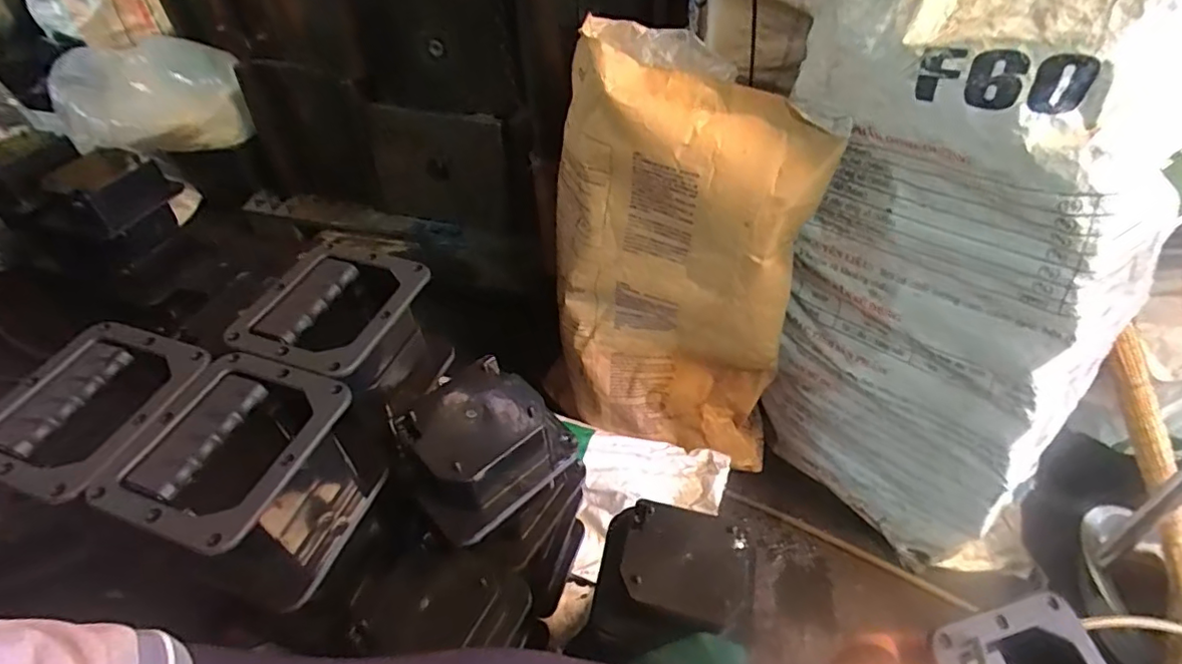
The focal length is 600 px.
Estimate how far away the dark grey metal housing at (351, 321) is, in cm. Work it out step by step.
Endpoints: (255, 301), (447, 370)
Physical span ≈ 20.5 cm
Apparent span = √((447 - 255)² + (370 - 301)²) = 204 px
Distance = focal length × physical span / apparent span = 600 × 20.5 / 204 = 60.3 cm
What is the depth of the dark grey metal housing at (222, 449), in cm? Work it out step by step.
Endpoints: (156, 416), (351, 537)
Physical span ≈ 19.5 cm
Apparent span = √((351 - 156)² + (537 - 416)²) = 229 px
Distance = focal length × physical span / apparent span = 600 × 19.5 / 229 = 51.1 cm
